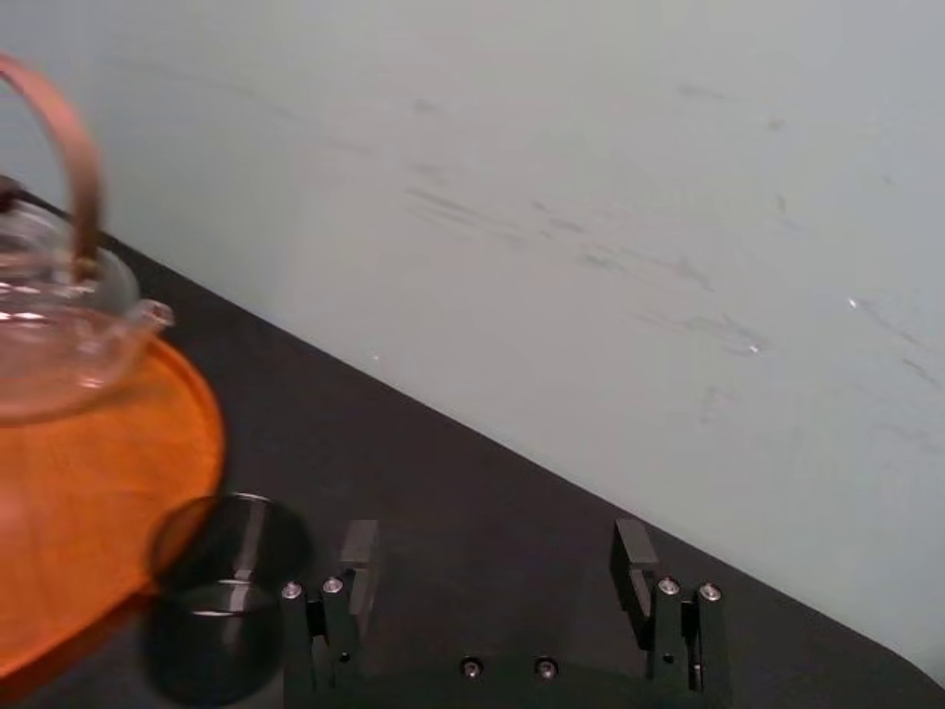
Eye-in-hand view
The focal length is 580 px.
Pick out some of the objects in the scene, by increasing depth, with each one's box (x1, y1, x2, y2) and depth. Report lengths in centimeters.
dark glass cup: [145, 493, 313, 706]; 28.1 cm
round wooden tray: [0, 340, 224, 679]; 30.3 cm
clear glass teapot: [0, 53, 173, 424]; 32.4 cm

